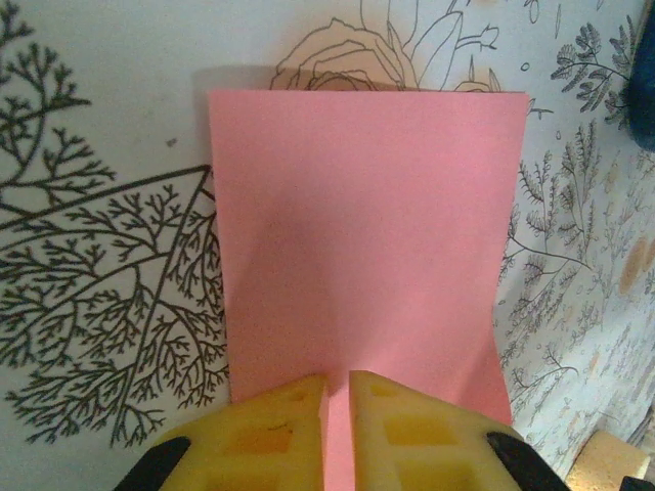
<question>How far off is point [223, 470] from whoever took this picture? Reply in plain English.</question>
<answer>Somewhere near 59 mm.</answer>
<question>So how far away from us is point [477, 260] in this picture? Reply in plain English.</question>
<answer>The depth is 122 mm.</answer>
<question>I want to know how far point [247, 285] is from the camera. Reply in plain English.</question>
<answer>About 72 mm from the camera.</answer>
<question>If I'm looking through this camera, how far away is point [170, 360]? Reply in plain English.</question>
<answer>The camera is 67 mm from point [170, 360].</answer>
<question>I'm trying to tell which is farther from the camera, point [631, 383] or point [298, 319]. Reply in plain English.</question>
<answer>I'd go with point [631, 383].</answer>
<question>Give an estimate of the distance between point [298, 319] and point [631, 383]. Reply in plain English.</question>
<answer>That's roughly 443 mm.</answer>
